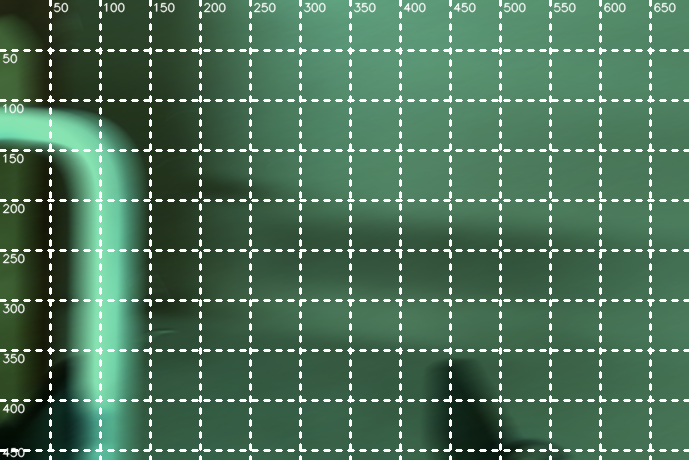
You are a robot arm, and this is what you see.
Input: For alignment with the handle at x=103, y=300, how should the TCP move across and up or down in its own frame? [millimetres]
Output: left by 35 mm, up by 33 mm
